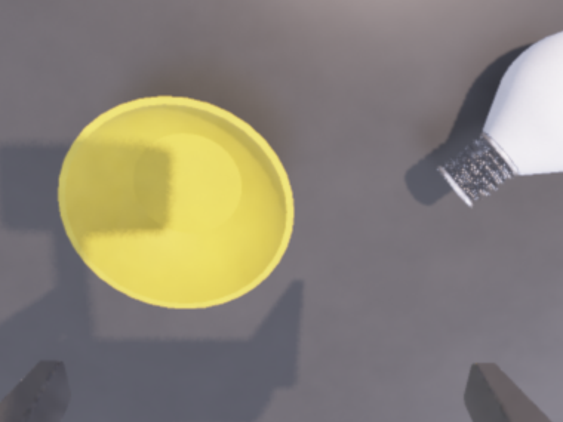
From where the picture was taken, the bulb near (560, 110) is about 8 inches away.
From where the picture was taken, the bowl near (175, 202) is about 10 inches away.
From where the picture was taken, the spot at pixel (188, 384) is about 13 inches away.
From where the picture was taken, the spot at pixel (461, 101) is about 10 inches away.
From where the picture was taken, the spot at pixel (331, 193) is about 10 inches away.
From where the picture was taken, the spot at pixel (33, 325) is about 12 inches away.
